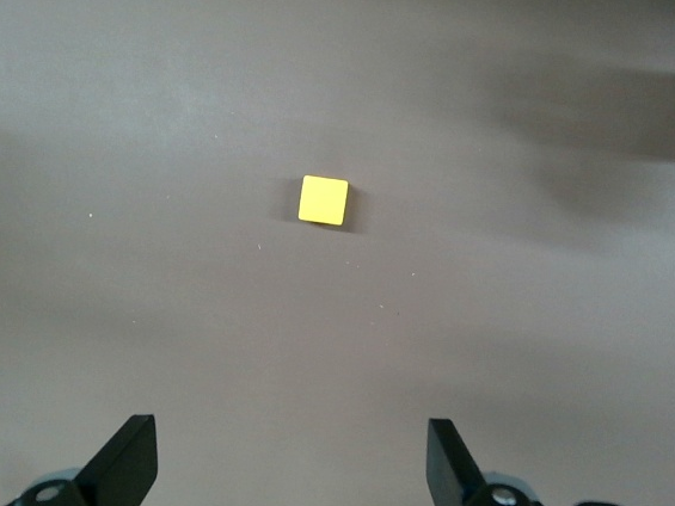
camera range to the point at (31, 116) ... 22 inches
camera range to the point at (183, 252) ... 23 inches
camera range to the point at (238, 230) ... 23 inches
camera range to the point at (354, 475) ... 24 inches
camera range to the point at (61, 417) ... 24 inches
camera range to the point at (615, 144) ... 21 inches
